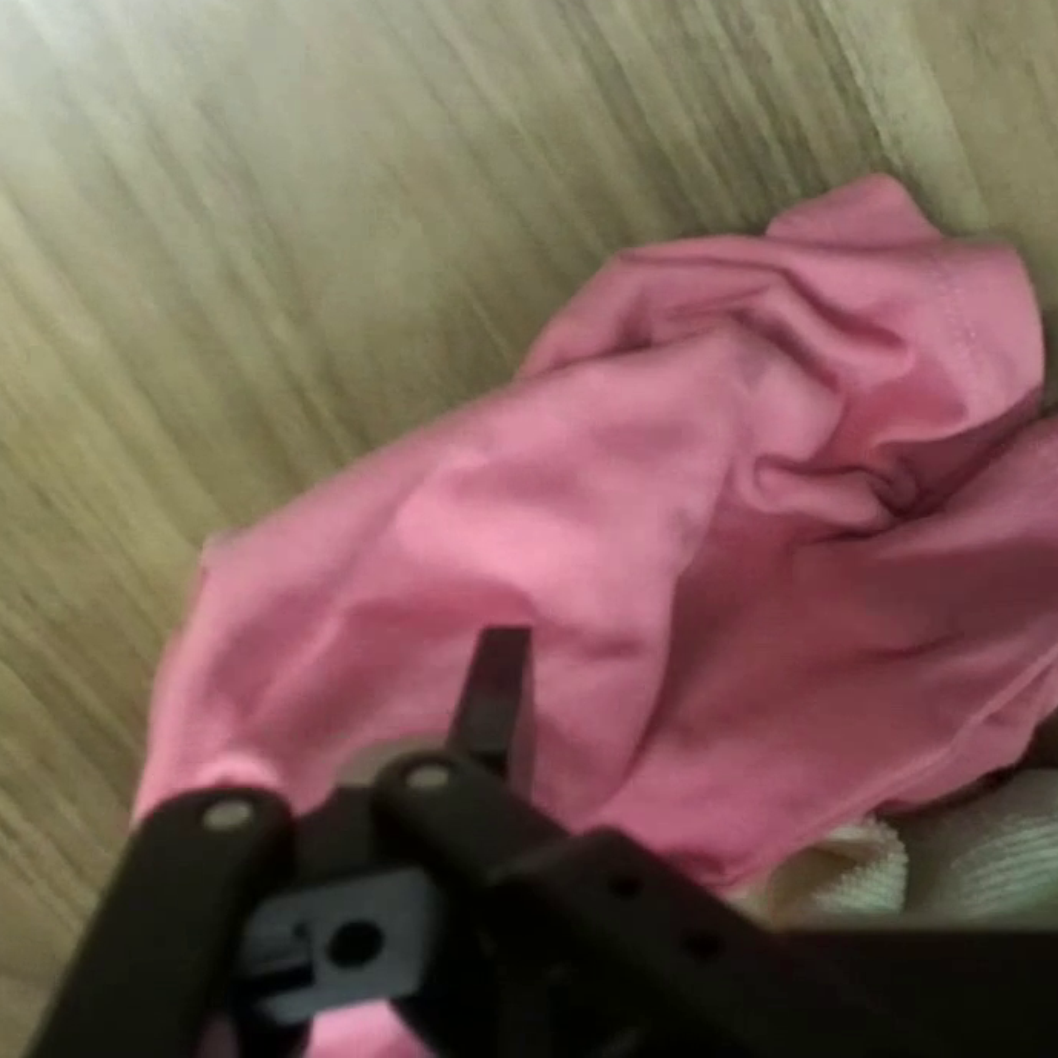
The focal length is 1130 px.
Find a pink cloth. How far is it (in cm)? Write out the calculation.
Position in the image: (786, 525)
Edges: (485, 398), (805, 845)
Size in pixels = √((805 − 485)² + (845 − 398)²) = 550 px
Actual size ≈ 9.7 cm
Distance = focal length × actual size ÷ size in pixels = 1130 × 9.7 ÷ 550 = 19.9 cm
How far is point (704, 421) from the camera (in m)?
0.19
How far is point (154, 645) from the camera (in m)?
0.23
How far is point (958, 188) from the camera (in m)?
0.21
